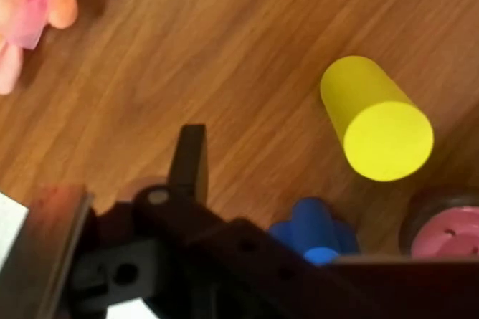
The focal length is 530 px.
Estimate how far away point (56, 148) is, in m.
0.248
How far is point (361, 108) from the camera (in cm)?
17.5
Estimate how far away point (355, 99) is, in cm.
18.4
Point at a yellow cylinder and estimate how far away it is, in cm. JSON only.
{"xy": [383, 129], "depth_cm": 17.4}
